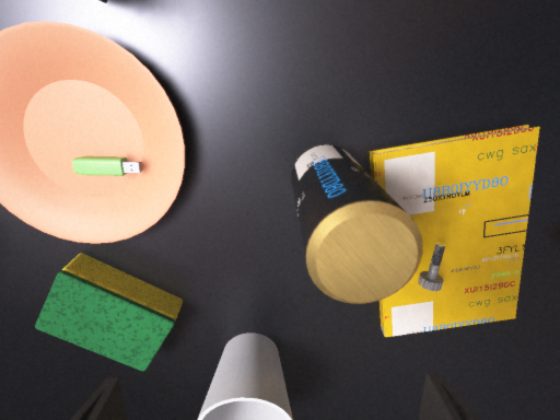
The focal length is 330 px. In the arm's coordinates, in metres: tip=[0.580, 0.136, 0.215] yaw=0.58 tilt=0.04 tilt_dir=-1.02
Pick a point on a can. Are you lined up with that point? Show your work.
Can: pixel (351, 229)
Where the gripper would land: (272, 184)
Gap right in the image ≈ 0.033 m
Gap up in the image ≈ 0.023 m (as if seen from straight overhead; perspective puts the point's pixel below the landing spot)
Image right, in the arm's axes = (cos(yaw), sin(yaw)) = (cos(0.58), sin(0.58)) = (0.836, 0.548)
Image up, in the arm's axes = (-sin(yaw), cos(yaw)) = (-0.548, 0.836)
Move = gap right × image right + gap up × image up = 0.033 × (0.836, 0.548) + 0.023 × (-0.548, 0.836) = (0.015, 0.037) m
Goal = tip + move = (0.580, 0.136) + (0.015, 0.037) = (0.595, 0.173) m
Distance to move = √(0.015² + 0.037²) = 0.040 m
Lined up (within 0.02 m)? 0.040 ≥ 0.02, so no
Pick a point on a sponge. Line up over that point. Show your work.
Sponge: pixel (108, 312)
Where the gripper would land: (272, 184)
Gap right in the image ≈ -0.137 m
Gap up in the image ≈ -0.100 m
Image right, in the arm's axes = (cos(yaw), sin(yaw)) = (cos(0.58), sin(0.58)) = (0.836, 0.548)
Image up, in the arm's axes = (-sin(yaw), cos(yaw)) = (-0.548, 0.836)
Move = gap right × image right + gap up × image up = -0.137 × (0.836, 0.548) + (-0.100) × (-0.548, 0.836) = (-0.060, -0.159) m
Goal = tip + move = (0.580, 0.136) + (-0.060, -0.159) = (0.520, -0.023) m
Distance to move = √((-0.060)² + (-0.159)²) = 0.170 m
Lined up already (within 0.02 m)? 0.170 ≥ 0.02, so no
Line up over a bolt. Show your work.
Bolt: pixel (430, 275)
Where the gripper would land: (272, 184)
Gap right in the image ≈ 0.133 m
Gap up in the image ≈ -0.073 m
Image right, in the arm's axes = (cos(yaw), sin(yaw)) = (cos(0.58), sin(0.58)) = (0.836, 0.548)
Image up, in the arm's axes = (-sin(yaw), cos(yaw)) = (-0.548, 0.836)
Move = gap right × image right + gap up × image up = 0.133 × (0.836, 0.548) + (-0.073) × (-0.548, 0.836) = (0.151, 0.012) m
Goal = tip + move = (0.580, 0.136) + (0.151, 0.012) = (0.731, 0.148) m
Distance to move = √(0.151² + 0.012²) = 0.151 m
Lined up already (within 0.02 m)? 0.151 ≥ 0.02, so no
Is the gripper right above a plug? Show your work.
Plug: pixel (105, 165)
Where the gripper would land: (272, 184)
Gap right in the image ≈ -0.124 m
Gap up in the image ≈ 0.020 m
Image right, in the arm's axes = (cos(yaw), sin(yaw)) = (cos(0.58), sin(0.58)) = (0.836, 0.548)
Image up, in the arm's axes = (-sin(yaw), cos(yaw)) = (-0.548, 0.836)
Move = gap right × image right + gap up × image up = -0.124 × (0.836, 0.548) + 0.020 × (-0.548, 0.836) = (-0.115, -0.051) m
Goal = tip + move = (0.580, 0.136) + (-0.115, -0.051) = (0.465, 0.085) m
Distance to move = √((-0.115)² + (-0.051)²) = 0.126 m
Lined up (within 0.02 m)? 0.126 ≥ 0.02, so no
